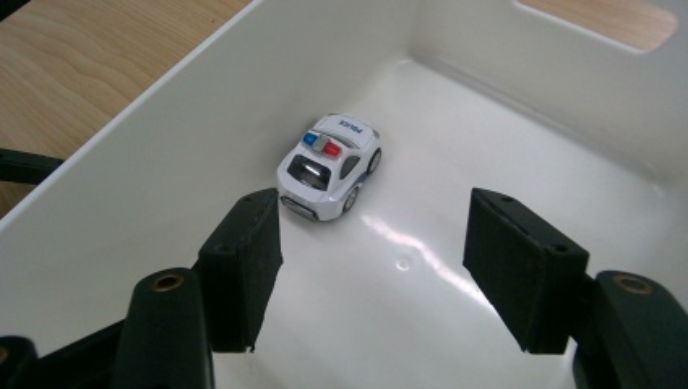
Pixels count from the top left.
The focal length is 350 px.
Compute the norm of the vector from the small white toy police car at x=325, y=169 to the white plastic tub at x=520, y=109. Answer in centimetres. 12.8 centimetres
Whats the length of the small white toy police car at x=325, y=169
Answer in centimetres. 6.3 centimetres
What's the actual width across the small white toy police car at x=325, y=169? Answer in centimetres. 4.1 centimetres
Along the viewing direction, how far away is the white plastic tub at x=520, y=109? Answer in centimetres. 21.3 centimetres
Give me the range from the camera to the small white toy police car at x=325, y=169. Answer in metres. 0.176 metres
